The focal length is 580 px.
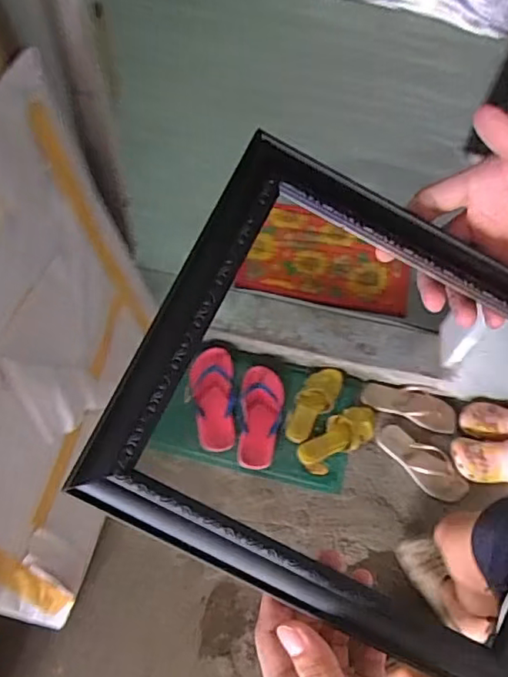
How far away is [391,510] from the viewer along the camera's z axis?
1.316 metres

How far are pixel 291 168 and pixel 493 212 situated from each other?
0.416ft

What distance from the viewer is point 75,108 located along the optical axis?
1.203 m

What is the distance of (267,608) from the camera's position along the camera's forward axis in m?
0.309

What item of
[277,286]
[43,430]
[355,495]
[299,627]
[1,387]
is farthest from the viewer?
[277,286]

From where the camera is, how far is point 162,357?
324 mm

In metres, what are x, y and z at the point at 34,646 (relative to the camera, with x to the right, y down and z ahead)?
(-0.462, 0.646, 1.140)

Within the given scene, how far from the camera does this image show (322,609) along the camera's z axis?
0.308 metres

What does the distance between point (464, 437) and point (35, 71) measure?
45.56 inches

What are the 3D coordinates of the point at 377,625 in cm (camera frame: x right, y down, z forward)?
(7.0, 16.3, 30.9)

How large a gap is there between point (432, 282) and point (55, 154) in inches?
34.74

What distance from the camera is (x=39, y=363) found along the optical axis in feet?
3.311

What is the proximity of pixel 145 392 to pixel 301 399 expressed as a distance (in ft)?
3.723

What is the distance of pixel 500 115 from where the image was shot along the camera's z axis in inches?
12.09

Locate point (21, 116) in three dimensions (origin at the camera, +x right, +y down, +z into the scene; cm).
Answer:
(-35.9, -33.6, 95.7)

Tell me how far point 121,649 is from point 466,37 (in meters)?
2.342

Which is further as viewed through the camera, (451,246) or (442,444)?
(442,444)

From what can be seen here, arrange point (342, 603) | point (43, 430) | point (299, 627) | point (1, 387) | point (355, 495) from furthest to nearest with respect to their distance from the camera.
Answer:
1. point (355, 495)
2. point (43, 430)
3. point (1, 387)
4. point (342, 603)
5. point (299, 627)

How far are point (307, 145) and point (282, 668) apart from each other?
1.895 metres

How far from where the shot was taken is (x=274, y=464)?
136.1 cm

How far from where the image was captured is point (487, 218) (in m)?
0.368

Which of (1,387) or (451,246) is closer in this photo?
(451,246)

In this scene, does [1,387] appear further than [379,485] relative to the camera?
No
